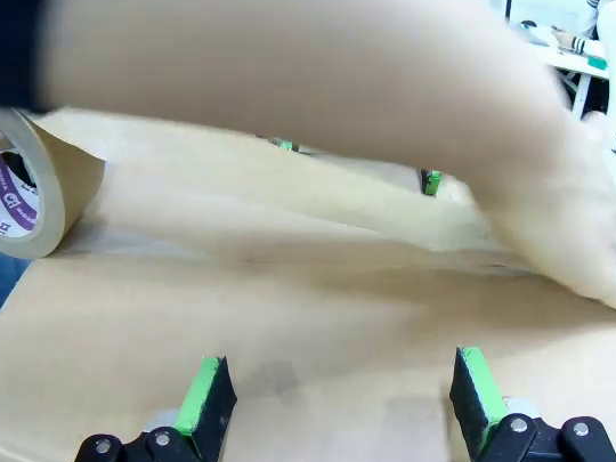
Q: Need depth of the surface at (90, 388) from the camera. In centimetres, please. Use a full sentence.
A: Along the camera's viewing axis, the surface at (90, 388) is 14.2cm out.
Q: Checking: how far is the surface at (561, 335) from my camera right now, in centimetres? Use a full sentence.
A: The range from the camera to the surface at (561, 335) is 16.0cm.
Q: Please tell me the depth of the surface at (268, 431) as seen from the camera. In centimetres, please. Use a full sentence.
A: Measured from the camera, the surface at (268, 431) is 13.2cm away.
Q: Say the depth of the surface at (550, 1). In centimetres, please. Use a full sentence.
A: The z-distance from the camera to the surface at (550, 1) is 235.0cm.
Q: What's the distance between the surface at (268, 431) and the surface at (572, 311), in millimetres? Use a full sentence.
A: The distance of the surface at (268, 431) from the surface at (572, 311) is about 155mm.
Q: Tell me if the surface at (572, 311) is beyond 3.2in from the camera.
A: yes
